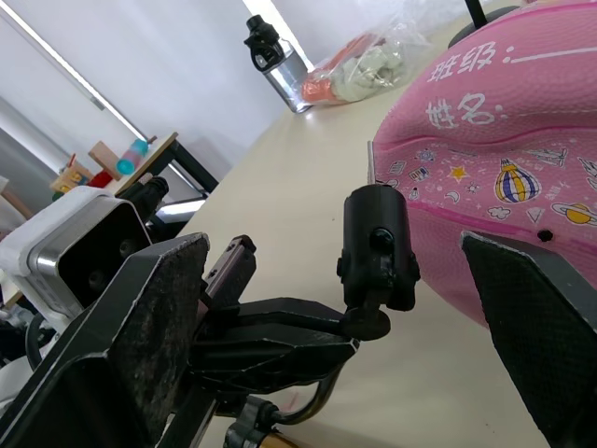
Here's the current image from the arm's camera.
deeper object, the point at (390, 228) vs the point at (207, 406)	the point at (207, 406)
the point at (236, 379) rearward offset from the point at (157, 404)	7.1 cm
dist the point at (569, 222) to the point at (157, 404)	16.9 cm
foreground pick, the point at (371, 157) vs the point at (528, 36)	the point at (528, 36)
the point at (569, 222) distance to camera	15.4 cm
